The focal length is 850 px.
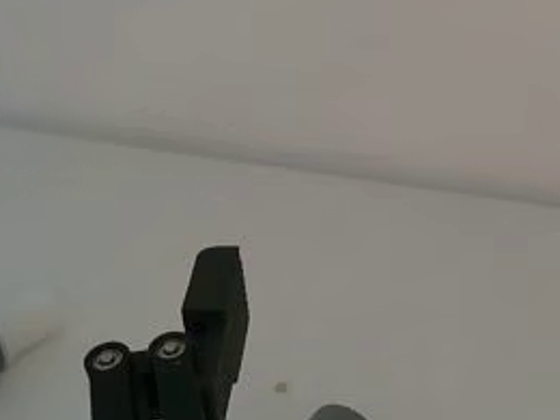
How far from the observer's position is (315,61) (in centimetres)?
47.0

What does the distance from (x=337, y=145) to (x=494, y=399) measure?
0.653 feet

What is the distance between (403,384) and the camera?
1.167ft

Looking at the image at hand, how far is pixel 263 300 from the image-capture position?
401 mm

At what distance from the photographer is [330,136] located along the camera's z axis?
49.6cm

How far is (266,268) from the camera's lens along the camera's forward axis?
42.2cm

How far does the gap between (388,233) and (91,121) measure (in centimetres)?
21.3

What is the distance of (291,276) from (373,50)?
132mm

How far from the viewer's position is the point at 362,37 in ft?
1.480

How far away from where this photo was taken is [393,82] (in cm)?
46.1

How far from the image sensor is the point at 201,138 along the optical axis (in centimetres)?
52.8

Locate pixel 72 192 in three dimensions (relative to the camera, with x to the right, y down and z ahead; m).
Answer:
(-0.111, -0.010, 0.478)

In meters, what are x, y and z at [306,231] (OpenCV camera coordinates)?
(0.015, 0.011, 0.449)

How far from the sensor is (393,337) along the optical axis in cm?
38.1

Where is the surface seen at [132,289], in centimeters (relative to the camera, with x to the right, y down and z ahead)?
(-6.7, 3.7, 40.9)

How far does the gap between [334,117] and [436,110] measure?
60 millimetres

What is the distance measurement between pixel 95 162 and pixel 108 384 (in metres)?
0.368

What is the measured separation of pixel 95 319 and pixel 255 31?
0.182m

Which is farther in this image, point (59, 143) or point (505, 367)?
point (59, 143)
